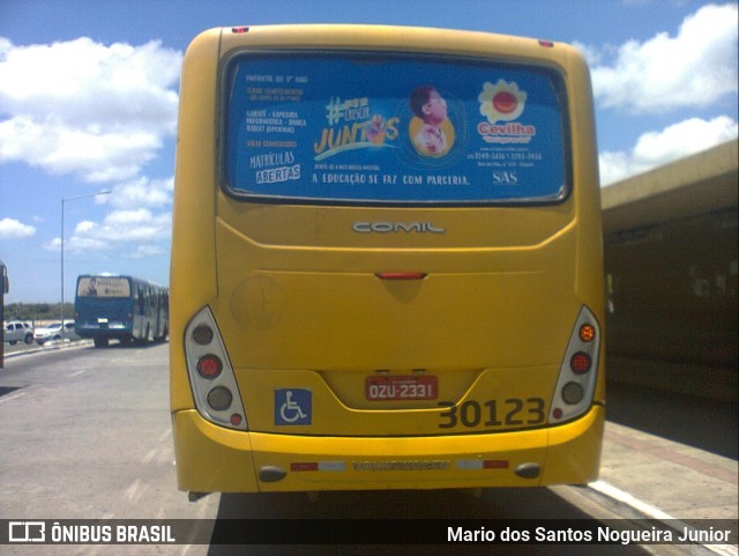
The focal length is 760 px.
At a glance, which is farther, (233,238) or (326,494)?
(326,494)

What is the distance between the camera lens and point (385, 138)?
458 cm

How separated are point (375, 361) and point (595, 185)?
1.79 metres

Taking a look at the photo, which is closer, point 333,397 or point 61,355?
point 333,397

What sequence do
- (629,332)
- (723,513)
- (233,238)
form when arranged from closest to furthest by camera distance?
(233,238) < (723,513) < (629,332)

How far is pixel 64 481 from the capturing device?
7.02m

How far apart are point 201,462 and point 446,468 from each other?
4.58ft

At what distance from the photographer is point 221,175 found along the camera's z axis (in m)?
4.43

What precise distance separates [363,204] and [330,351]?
34.8 inches

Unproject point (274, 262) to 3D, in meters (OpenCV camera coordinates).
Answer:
(-0.55, -0.09, 4.36)

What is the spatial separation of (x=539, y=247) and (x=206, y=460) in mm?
2327

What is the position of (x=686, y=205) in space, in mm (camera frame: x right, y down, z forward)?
(5273, -1210, 12656)

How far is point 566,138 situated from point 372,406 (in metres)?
2.07

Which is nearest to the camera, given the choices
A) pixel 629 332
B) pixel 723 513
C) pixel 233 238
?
pixel 233 238

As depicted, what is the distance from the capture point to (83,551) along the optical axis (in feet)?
17.1

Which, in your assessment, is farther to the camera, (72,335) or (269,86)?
(72,335)

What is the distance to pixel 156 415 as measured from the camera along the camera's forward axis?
11.4 metres

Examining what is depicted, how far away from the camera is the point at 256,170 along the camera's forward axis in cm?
445

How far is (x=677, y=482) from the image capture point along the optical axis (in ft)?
24.1

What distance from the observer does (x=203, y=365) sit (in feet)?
14.3

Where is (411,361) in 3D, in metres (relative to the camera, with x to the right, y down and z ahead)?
(0.25, 0.49, 4.45)

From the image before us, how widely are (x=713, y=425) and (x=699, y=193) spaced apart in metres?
3.35

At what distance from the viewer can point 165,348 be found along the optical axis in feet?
99.5
